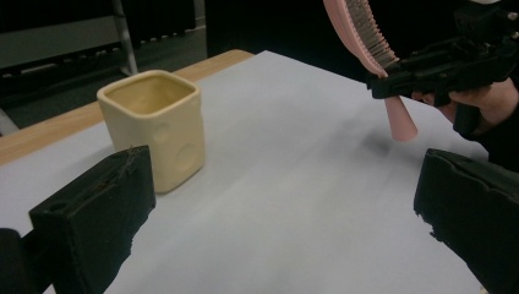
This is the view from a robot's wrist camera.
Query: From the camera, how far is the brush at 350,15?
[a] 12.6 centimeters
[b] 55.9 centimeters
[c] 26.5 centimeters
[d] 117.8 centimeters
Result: c
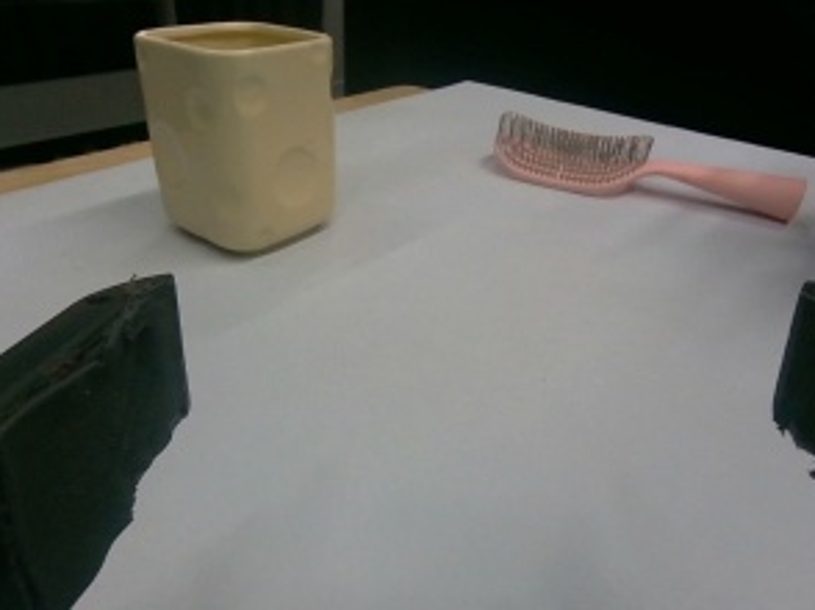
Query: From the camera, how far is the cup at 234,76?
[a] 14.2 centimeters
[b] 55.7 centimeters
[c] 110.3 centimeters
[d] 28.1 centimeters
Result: d
